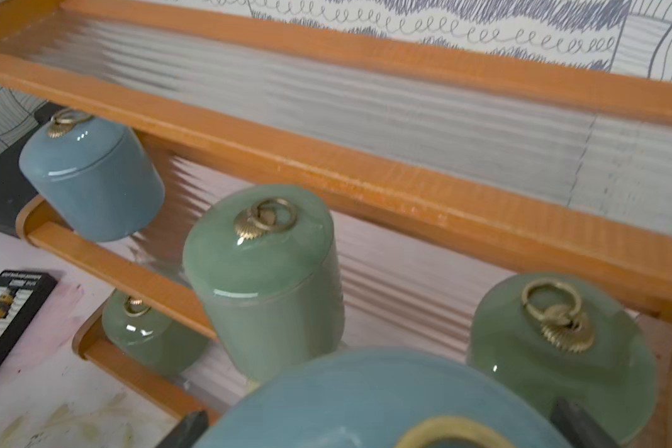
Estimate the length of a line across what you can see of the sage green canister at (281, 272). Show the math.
Physical size ≈ 7.0 cm
Edges: (204, 307), (335, 249)
Apparent size = sqrt((335 - 204)^2 + (307 - 249)^2) = 143 px
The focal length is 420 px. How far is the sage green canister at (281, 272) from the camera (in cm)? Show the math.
Depth = focal length * physical size / apparent size = 420 * 7.0 / 143 = 20.6 cm
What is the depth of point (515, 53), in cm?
41.6
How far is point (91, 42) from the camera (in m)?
0.293
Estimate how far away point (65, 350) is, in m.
0.466
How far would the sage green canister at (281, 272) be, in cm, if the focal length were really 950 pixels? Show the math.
Depth = focal length * physical size / apparent size = 950 * 7.0 / 143 = 46.5 cm
